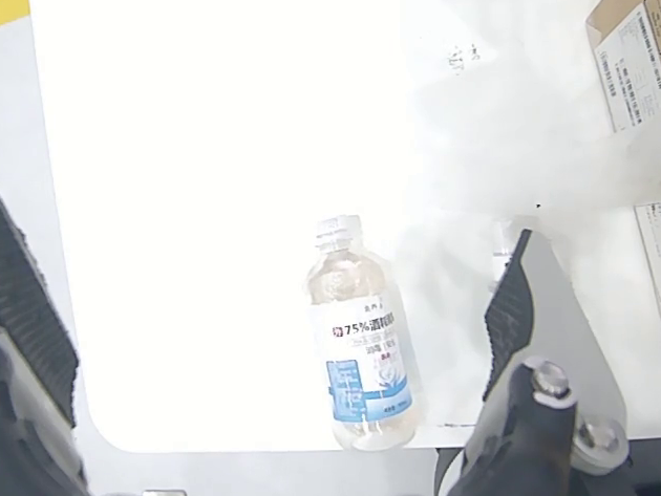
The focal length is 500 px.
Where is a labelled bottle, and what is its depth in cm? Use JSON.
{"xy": [358, 337], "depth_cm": 37.0}
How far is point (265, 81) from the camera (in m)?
0.453
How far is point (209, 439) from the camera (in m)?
0.475
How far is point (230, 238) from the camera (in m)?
0.465
